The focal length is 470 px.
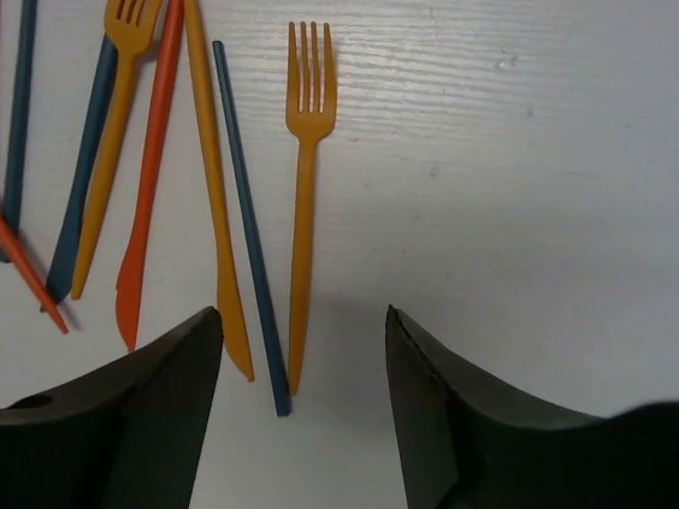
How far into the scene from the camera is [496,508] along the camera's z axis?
0.200 feet

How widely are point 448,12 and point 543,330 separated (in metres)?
0.149

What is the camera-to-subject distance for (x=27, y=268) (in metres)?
0.240

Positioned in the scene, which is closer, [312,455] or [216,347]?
[216,347]

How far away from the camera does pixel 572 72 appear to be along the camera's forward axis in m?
0.202

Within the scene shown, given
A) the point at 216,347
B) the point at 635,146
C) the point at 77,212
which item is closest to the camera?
the point at 216,347

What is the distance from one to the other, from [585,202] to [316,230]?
122 mm

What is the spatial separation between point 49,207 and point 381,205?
0.172 meters

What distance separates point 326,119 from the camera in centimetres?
21.5

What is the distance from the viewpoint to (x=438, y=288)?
227 mm

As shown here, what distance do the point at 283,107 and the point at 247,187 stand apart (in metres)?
0.041

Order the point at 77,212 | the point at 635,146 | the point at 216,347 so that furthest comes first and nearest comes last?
the point at 77,212, the point at 635,146, the point at 216,347

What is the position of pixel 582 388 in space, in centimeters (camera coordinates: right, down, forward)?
(11.7, 6.5, 22.9)

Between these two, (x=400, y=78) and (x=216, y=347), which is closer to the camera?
(x=216, y=347)

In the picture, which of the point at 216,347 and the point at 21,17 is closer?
the point at 216,347

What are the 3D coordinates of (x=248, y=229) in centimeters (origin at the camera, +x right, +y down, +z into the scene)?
(-4.4, -1.2, 22.8)

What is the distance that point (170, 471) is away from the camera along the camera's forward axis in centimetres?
9.6

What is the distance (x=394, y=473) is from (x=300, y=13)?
9.14 inches

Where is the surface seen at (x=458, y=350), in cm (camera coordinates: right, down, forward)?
(5.8, 4.7, 23.2)

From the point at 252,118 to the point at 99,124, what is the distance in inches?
3.04

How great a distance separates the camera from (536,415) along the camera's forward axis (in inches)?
2.72

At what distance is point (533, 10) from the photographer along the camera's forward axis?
19.8 centimetres

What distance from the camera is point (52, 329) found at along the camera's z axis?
256 millimetres
